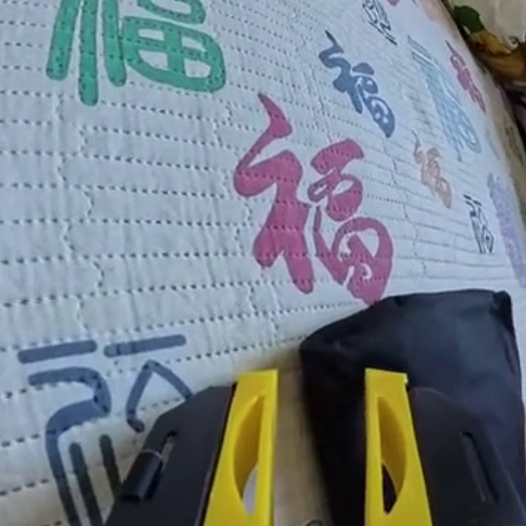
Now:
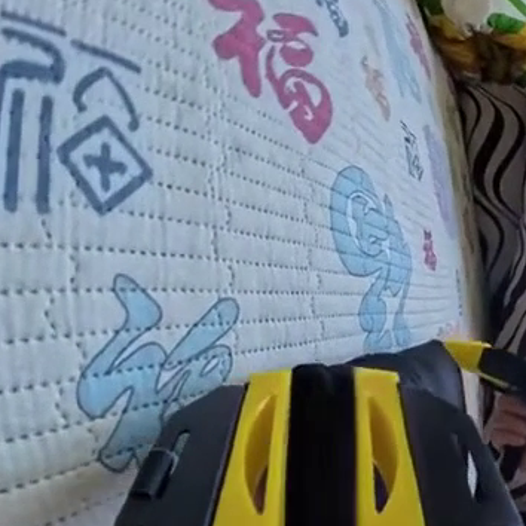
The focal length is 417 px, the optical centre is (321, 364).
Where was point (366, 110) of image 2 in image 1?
[426, 216]
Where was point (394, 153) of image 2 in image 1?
[461, 243]
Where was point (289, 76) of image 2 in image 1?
[340, 237]
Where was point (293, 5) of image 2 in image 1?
[330, 131]
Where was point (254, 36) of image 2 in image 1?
[296, 207]
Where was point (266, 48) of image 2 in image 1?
[311, 215]
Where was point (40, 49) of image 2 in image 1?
[78, 381]
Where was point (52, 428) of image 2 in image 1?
out of view
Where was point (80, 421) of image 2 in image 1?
out of view
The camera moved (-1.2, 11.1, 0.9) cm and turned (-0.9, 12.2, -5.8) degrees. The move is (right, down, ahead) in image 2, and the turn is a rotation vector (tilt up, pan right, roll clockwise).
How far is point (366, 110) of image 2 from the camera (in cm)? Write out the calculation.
Same point in image 1: (426, 216)
Lens distortion: too large to triangulate
Estimated depth ≈ 36.0 cm
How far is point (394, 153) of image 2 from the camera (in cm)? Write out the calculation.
Same point in image 1: (461, 243)
Lens distortion: too large to triangulate
Estimated depth ≈ 42.8 cm
